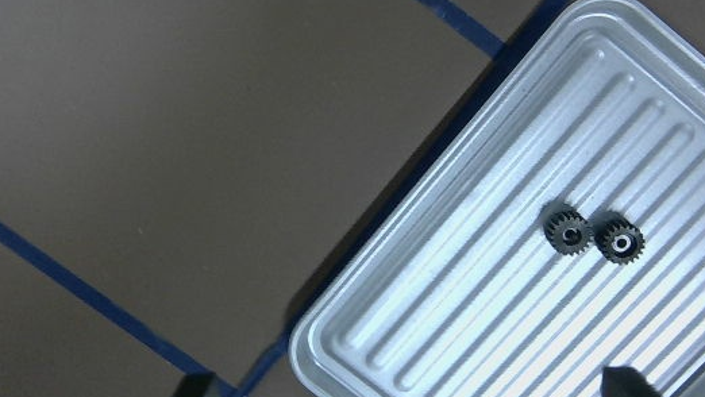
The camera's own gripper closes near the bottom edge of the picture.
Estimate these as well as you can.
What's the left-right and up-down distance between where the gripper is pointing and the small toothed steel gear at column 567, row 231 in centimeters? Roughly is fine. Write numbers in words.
right nine centimetres / up zero centimetres
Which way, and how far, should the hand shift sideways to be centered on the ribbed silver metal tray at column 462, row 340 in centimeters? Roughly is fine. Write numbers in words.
right four centimetres
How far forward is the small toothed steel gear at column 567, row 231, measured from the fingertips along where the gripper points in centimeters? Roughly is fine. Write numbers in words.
sixteen centimetres
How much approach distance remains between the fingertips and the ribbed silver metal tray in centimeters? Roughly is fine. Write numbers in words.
seventeen centimetres
